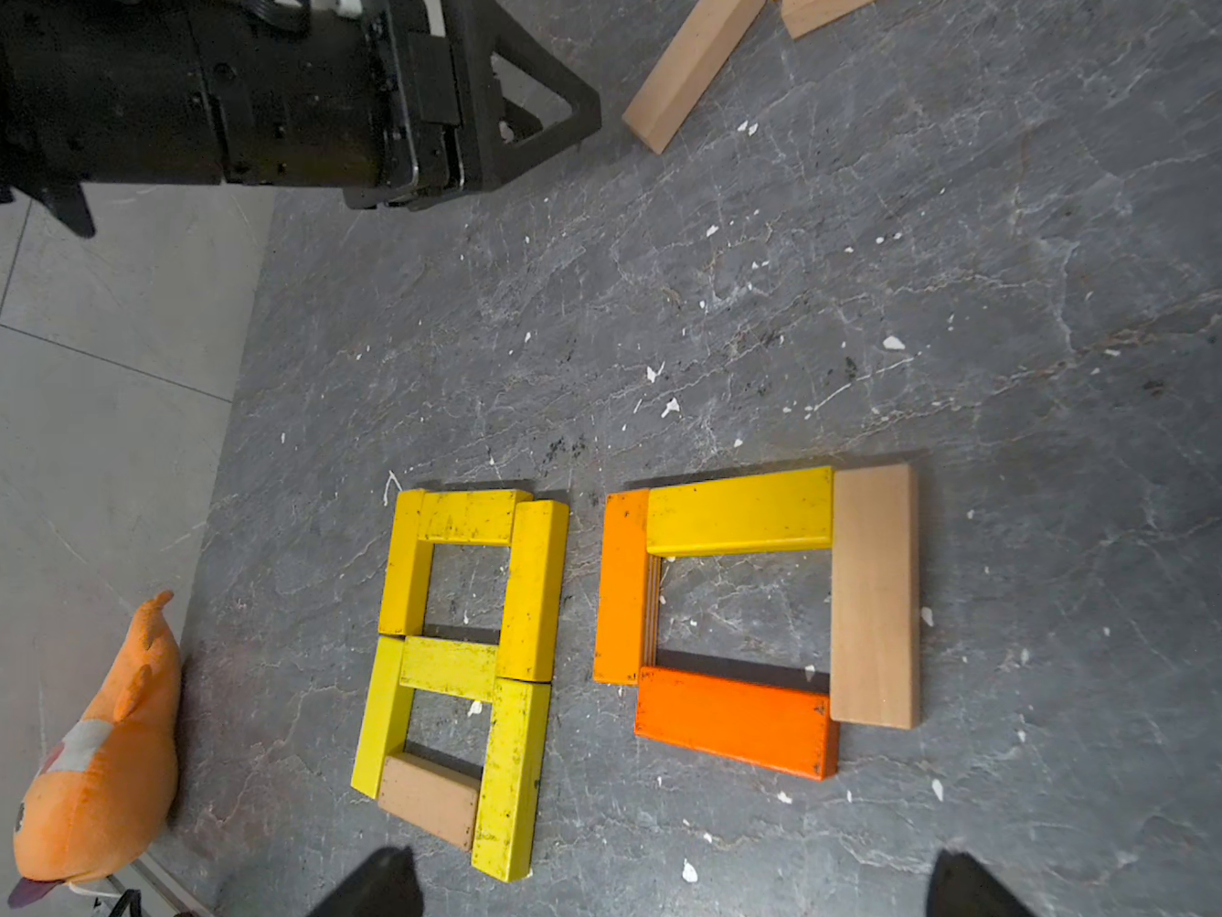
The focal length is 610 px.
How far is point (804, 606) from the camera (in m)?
0.258
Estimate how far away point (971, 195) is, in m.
0.249
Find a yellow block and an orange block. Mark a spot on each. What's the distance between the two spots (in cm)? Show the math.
Yellow block: pixel (751, 514), depth ≈ 26.3 cm
Orange block: pixel (751, 723), depth ≈ 24.6 cm
Difference across the image ≈ 7.9 cm
Depth difference = 26.3 - 24.6 = 1.7 cm
Total distance = √(difference across the image² + depth difference²) = √(7.9² + 1.7²) = 8.1 cm
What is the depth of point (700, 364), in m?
0.312
